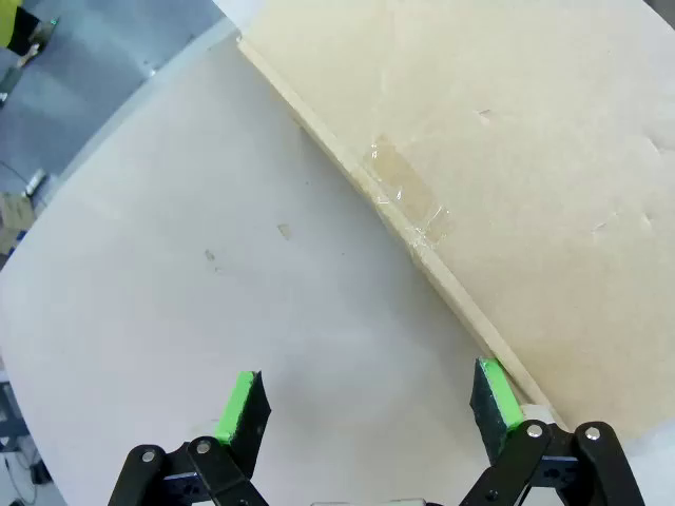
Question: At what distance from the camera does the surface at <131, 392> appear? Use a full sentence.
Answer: The surface at <131, 392> sits 24.8 cm from the camera.

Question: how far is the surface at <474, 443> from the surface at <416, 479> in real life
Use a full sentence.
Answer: A straight line from the surface at <416, 479> to the surface at <474, 443> would be 4.7 cm long.

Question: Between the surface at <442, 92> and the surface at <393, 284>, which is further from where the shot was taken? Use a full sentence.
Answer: Of the pair the surface at <393, 284> and the surface at <442, 92>, the one farther out is the surface at <393, 284>.

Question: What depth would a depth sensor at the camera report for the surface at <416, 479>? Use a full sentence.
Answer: The estimated depth of the surface at <416, 479> from the camera is 23.0 cm.

